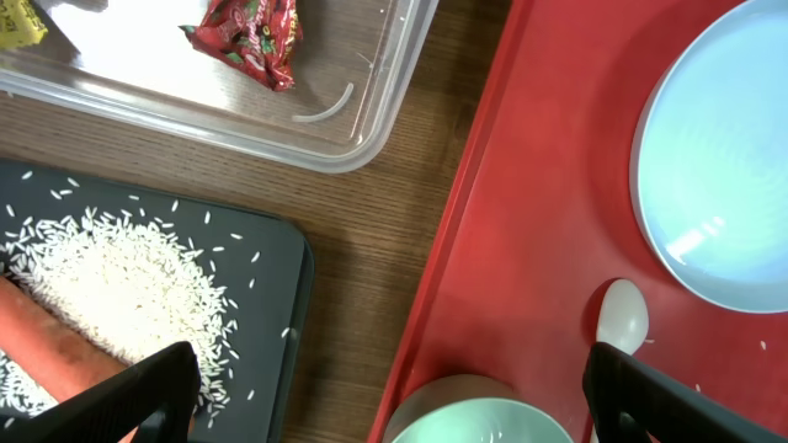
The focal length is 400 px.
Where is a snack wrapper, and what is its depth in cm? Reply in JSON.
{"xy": [228, 35], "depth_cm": 18.2}
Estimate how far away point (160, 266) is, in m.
0.224
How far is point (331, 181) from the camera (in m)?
0.231
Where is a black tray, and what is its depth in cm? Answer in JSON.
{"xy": [272, 303], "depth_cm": 23.5}
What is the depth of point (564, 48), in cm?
22.7
